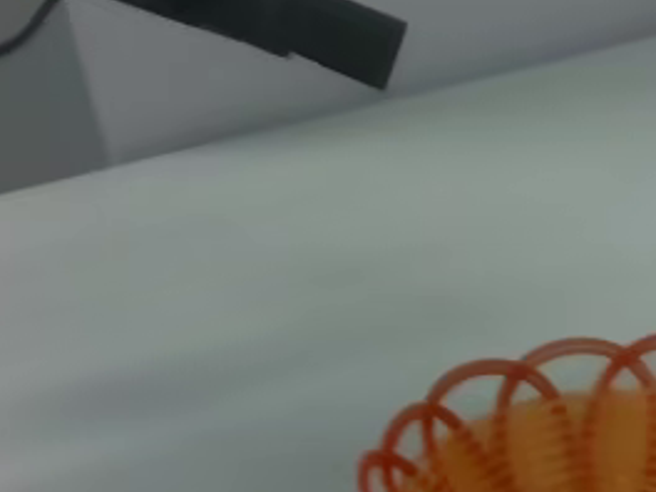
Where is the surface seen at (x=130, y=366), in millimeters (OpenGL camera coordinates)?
(-74, -45, -570)

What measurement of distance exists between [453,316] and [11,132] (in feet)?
2.06

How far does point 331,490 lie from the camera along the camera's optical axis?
452 mm

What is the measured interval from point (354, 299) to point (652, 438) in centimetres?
20.9

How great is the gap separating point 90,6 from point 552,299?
0.34 meters

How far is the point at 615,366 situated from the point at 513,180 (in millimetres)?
287

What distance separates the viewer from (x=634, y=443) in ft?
1.31

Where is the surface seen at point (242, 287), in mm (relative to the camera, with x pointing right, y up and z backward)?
(-35, -17, -625)

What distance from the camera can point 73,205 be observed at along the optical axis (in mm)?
774

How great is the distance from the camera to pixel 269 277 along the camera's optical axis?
0.63 meters

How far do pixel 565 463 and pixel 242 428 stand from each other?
13.8 cm

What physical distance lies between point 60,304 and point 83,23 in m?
0.20

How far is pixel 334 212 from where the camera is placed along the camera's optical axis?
691mm

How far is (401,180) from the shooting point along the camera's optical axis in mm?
716

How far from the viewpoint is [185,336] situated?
586mm

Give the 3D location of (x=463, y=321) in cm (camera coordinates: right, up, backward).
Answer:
(4.9, -2.7, -54.8)

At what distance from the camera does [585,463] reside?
40.0 cm

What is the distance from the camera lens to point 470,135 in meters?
0.76

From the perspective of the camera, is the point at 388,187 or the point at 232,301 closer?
the point at 232,301
